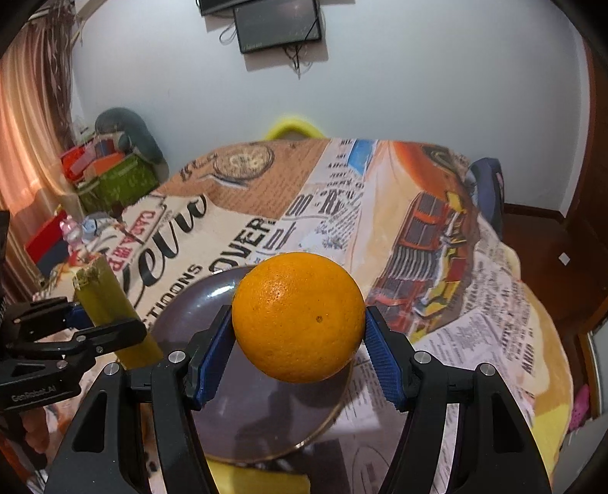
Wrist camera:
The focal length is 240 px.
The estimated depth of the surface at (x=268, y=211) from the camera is 376 mm.
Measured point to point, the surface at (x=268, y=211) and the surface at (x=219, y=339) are 305 mm apart.
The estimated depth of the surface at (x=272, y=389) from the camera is 167 mm.
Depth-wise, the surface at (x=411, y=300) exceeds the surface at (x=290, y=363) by 127 mm.
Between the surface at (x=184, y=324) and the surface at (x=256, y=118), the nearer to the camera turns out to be the surface at (x=184, y=324).
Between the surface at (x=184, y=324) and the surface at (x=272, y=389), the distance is 113 mm.
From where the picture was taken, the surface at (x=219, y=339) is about 87 mm away.
